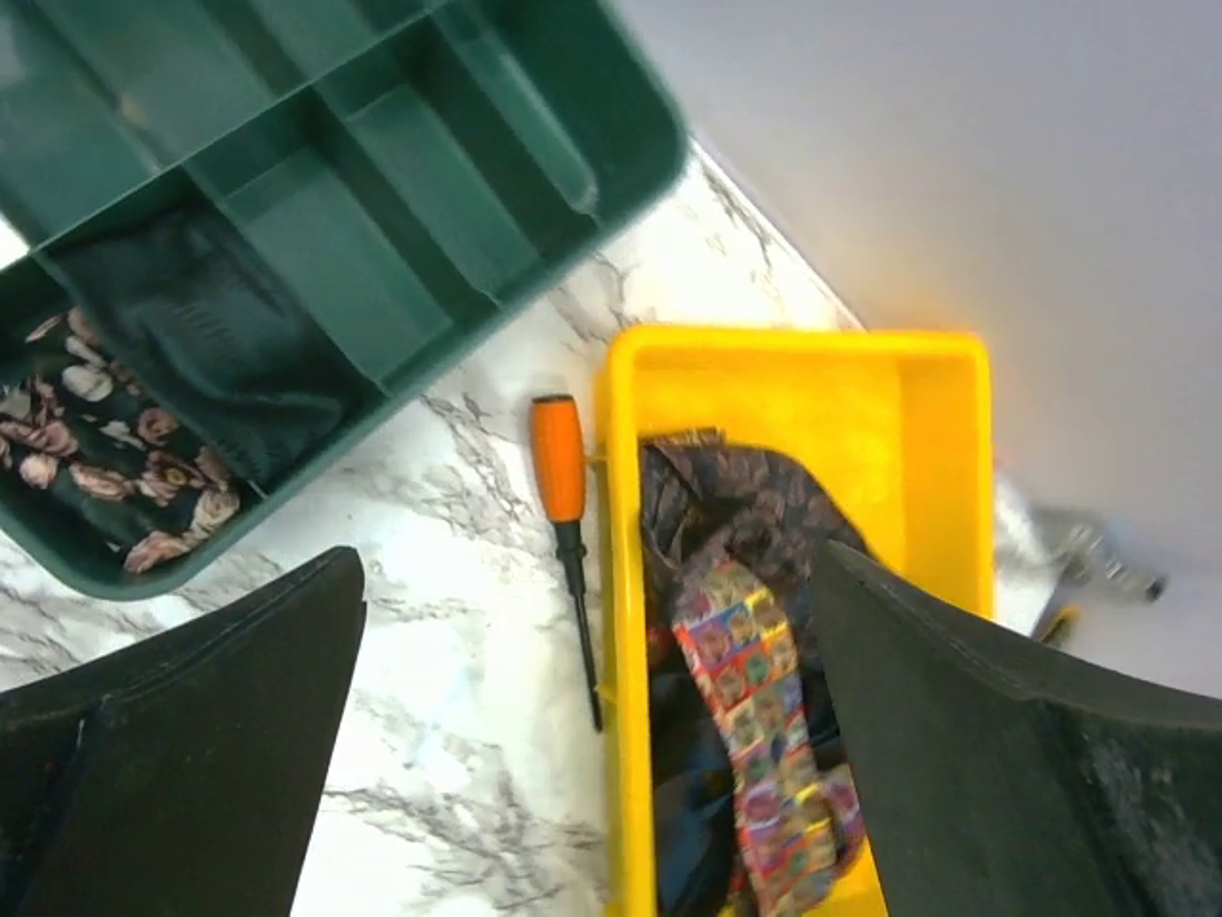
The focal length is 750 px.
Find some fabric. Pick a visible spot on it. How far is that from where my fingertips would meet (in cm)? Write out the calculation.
Where the fingertips would meet: pixel (585, 561), depth ~ 14.9 cm
Fabric: pixel (86, 440), depth ~ 26.7 cm
Ahead = object depth - fingertip depth = 26.7 - 14.9 = 11.8 cm
Right of the fingertips ~ -18.4 cm
Down from the fingertips ~ -2.8 cm
Straight-line distance = sqrt(ahead**2 + right**2 + down**2) = sqrt(11.8**2 + (-18.4)**2 + (-2.8)**2) = 22.0 cm
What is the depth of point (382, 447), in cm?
36.9
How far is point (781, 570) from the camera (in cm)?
40.6
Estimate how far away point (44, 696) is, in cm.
7.9
